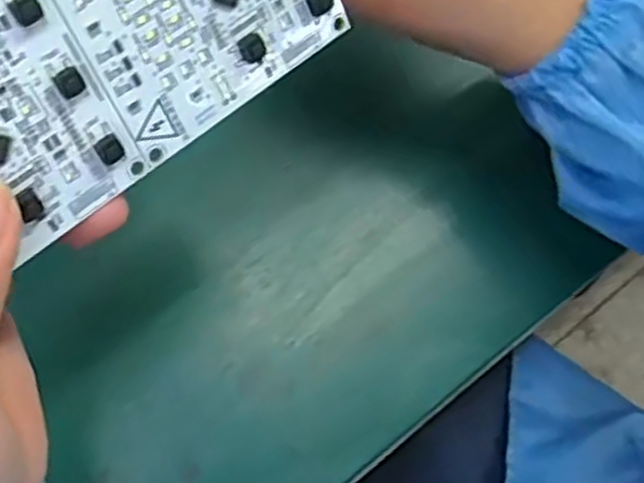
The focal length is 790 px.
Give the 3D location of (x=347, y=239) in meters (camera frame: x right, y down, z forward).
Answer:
(0.011, -0.002, 0.383)

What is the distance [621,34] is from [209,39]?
19.4cm

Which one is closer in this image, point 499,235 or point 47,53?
point 47,53

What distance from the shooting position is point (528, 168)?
1.302 feet

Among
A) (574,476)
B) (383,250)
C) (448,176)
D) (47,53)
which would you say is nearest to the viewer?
(47,53)

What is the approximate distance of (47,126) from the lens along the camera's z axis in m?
0.178

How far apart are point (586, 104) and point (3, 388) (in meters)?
0.243

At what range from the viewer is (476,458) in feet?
1.804

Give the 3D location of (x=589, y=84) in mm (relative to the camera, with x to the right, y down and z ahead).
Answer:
(105, -63, 326)

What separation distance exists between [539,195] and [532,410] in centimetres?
19.6

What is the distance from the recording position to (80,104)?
0.596 feet

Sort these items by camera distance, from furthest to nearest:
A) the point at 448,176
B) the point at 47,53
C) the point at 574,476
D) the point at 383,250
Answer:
the point at 574,476, the point at 448,176, the point at 383,250, the point at 47,53

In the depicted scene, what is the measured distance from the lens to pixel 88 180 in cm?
19.0

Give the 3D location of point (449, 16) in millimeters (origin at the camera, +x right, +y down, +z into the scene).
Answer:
(51, -92, 322)

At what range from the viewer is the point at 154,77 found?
0.625 ft

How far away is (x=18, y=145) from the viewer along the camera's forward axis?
176 millimetres

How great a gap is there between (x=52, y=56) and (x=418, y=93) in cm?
27.3

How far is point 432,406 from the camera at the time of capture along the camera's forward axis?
0.376 meters

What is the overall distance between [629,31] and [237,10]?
19.0 centimetres

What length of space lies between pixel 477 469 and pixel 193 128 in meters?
0.406

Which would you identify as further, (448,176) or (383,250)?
(448,176)

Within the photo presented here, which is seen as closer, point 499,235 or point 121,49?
point 121,49

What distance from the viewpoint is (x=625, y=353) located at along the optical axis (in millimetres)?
1189
